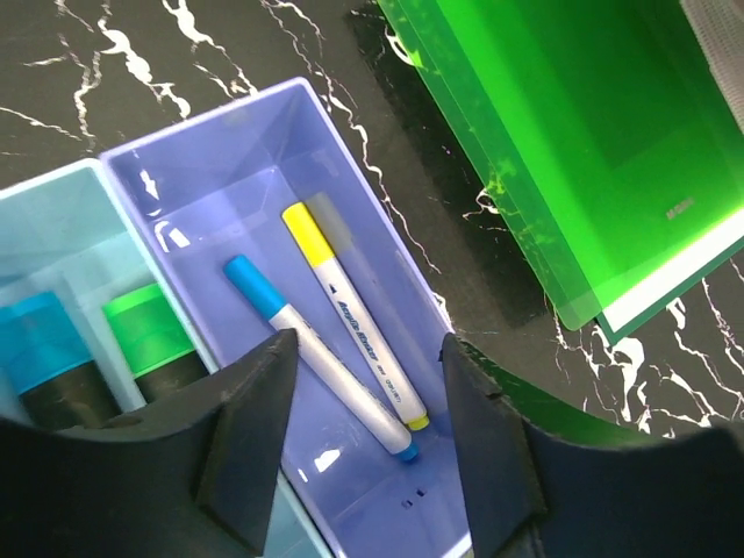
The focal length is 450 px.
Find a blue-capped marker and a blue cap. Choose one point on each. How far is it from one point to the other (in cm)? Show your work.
Blue-capped marker: at (241, 272), depth: about 20.2 cm
Blue cap: at (42, 345), depth: about 17.0 cm
Difference in the image plane: about 7.2 cm
Depth difference = 20.2 - 17.0 = 3.2 cm
Distance = sqrt(difference in the image plane^2 + depth difference^2) = sqrt(7.2^2 + 3.2^2) = 7.9 cm
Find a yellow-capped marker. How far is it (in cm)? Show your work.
Location: (310, 241)
Opposite edges: (291, 207), (421, 428)
Size in pixels = sqrt((421 - 291)^2 + (428 - 207)^2) = 256 px
True size: about 12.3 cm
Depth = focal length * true size / size in pixels = 450 * 12.3 / 256 = 21.6 cm
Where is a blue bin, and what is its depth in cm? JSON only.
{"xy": [205, 186], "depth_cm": 20.1}
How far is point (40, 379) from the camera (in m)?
0.17
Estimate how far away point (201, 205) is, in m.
0.21
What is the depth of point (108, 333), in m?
0.19
